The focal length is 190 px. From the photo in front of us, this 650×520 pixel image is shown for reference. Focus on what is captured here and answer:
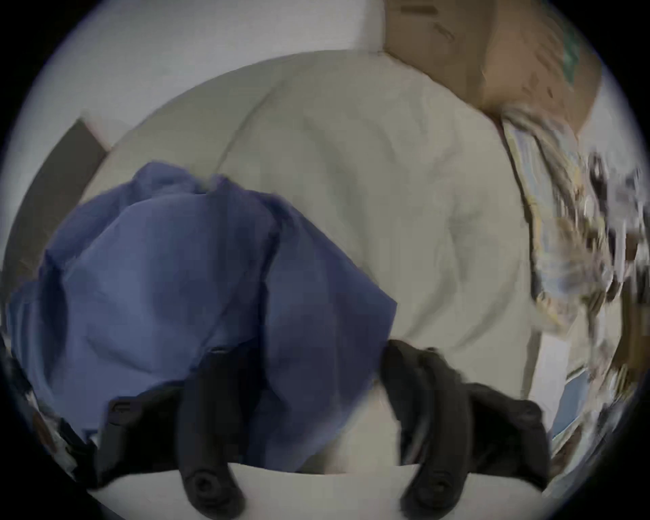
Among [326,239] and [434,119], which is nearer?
[326,239]

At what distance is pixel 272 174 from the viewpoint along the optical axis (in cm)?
14.5

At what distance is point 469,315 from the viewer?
10.0cm

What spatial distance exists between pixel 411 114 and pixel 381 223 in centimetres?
17.8

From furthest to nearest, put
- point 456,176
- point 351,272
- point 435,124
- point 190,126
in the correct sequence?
point 190,126, point 435,124, point 456,176, point 351,272

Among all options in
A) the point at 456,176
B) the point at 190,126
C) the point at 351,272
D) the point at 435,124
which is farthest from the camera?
the point at 190,126

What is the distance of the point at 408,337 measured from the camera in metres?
0.099

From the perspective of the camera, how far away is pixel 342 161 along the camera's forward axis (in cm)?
14.6

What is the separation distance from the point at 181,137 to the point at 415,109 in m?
0.338

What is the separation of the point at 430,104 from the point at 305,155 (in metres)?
0.223

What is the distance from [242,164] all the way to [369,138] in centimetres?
12.2

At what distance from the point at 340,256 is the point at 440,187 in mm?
107

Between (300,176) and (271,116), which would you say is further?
(271,116)

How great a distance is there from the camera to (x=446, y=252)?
0.115m

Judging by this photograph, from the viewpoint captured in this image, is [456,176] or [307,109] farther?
[307,109]

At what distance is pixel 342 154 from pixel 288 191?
0.058 meters

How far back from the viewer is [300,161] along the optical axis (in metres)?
0.148

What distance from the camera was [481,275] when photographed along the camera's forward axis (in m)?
0.109

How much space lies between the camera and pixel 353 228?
12.3 centimetres

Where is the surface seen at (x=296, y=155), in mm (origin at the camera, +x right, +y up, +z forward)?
(-25, 91, 151)

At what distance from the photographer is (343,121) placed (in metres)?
0.170

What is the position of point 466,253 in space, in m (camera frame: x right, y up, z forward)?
(0.102, 0.005, 0.115)

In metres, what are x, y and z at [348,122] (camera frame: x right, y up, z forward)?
(0.025, 0.146, 0.169)
